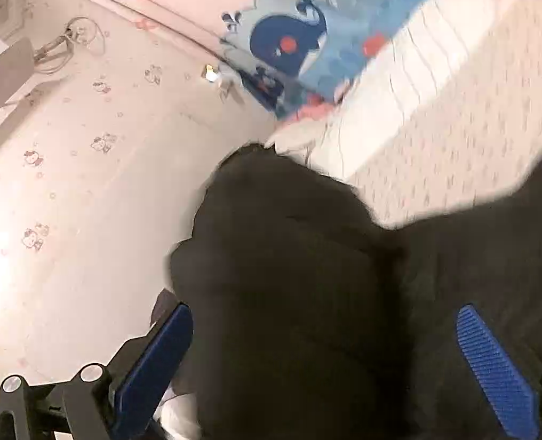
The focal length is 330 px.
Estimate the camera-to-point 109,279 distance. Around 1.153 m
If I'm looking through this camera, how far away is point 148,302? Around 1.192 m
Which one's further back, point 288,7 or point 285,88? Point 285,88
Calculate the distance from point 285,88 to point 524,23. Around 0.944 m
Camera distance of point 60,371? Around 0.927 m
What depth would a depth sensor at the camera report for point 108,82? Around 1.448 m
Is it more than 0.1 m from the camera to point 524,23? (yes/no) Yes
